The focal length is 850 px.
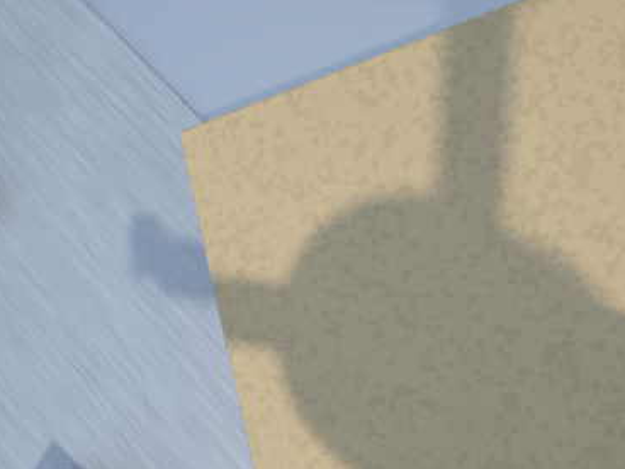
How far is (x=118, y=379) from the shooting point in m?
0.275

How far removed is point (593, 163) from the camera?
206 mm

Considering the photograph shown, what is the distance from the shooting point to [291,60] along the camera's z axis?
26.9cm

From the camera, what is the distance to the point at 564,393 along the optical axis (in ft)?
0.665

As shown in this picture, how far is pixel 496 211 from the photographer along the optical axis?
0.213 meters

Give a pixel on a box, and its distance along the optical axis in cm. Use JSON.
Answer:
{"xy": [495, 352], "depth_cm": 20.9}

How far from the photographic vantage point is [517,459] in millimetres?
204

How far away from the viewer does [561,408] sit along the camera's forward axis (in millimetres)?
203

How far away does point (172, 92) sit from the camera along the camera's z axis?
27.9cm
